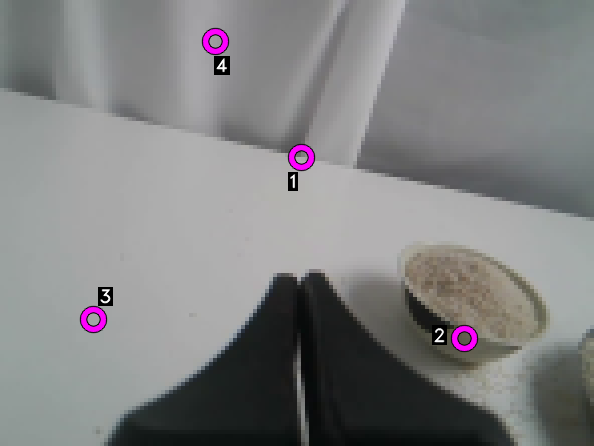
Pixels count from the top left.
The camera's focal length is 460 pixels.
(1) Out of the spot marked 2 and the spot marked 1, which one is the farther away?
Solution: The spot marked 1.
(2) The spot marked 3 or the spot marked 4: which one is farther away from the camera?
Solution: The spot marked 4.
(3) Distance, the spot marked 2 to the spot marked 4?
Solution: 49.7 centimetres.
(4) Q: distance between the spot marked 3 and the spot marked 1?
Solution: 41.2 centimetres.
